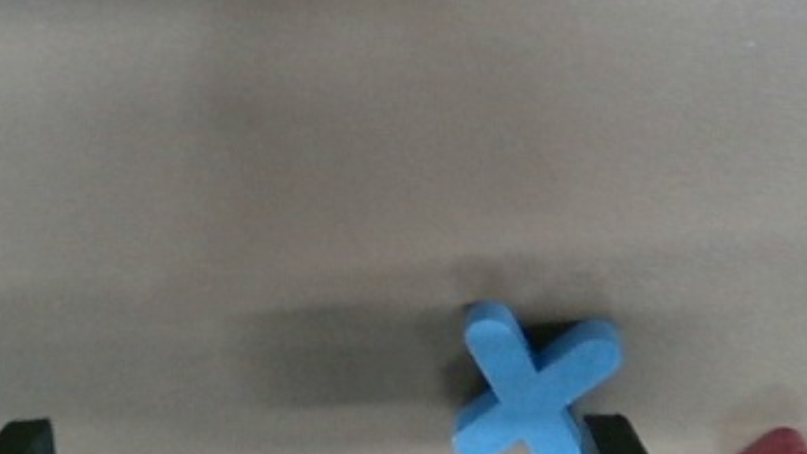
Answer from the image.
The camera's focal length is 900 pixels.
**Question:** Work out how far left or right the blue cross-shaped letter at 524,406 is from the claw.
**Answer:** 0.038 metres to the right

